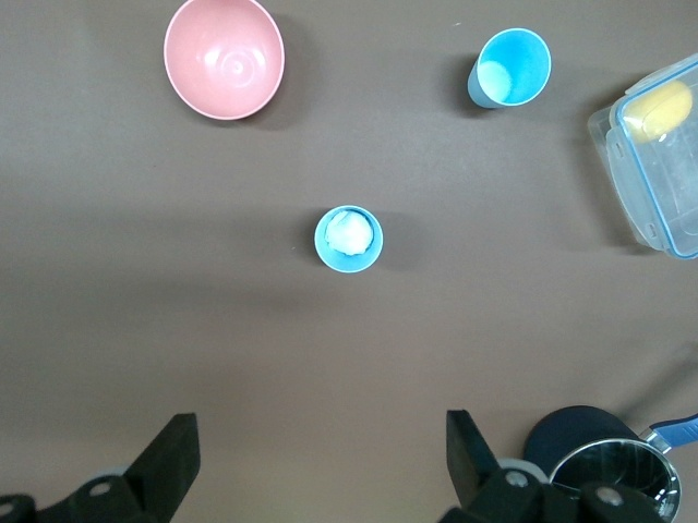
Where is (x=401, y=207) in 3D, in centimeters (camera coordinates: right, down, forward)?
(6.4, -7.2, 54.3)

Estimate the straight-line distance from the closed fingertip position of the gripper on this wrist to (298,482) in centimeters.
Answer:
53.9

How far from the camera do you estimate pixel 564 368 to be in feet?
1.92

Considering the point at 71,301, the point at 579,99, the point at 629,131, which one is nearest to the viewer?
the point at 629,131

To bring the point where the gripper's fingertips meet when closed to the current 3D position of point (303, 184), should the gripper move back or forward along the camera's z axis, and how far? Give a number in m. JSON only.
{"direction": "forward", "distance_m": 0.374}

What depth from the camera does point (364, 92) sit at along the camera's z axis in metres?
0.51

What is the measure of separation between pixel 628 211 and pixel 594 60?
0.615 feet

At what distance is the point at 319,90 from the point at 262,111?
2.93 inches

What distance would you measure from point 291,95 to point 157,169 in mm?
195

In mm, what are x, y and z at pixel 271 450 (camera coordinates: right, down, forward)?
(-118, 275, 615)

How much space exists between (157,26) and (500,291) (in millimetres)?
542

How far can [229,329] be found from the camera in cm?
57.8

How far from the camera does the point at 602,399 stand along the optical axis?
0.59 meters

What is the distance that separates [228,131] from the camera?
1.724 ft

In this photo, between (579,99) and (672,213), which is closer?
(672,213)

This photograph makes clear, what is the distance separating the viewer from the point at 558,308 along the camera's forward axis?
56.6 centimetres

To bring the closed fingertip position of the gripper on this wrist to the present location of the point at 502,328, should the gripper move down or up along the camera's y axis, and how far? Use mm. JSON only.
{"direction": "down", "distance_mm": 29}

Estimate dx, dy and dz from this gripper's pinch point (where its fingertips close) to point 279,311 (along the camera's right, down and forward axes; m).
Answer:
(-0.087, 0.005, 0.408)

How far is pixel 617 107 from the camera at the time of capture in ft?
1.48

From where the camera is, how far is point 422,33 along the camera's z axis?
500 mm

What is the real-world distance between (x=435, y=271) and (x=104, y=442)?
54.3cm

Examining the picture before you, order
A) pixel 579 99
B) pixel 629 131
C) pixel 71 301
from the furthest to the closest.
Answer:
pixel 71 301, pixel 579 99, pixel 629 131

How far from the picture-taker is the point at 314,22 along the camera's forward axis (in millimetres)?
499

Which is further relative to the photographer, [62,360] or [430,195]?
[62,360]

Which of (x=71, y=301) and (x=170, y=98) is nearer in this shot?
(x=170, y=98)

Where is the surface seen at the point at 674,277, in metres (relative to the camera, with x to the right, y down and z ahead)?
(0.429, 0.019, 0.555)

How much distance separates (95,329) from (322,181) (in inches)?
14.81
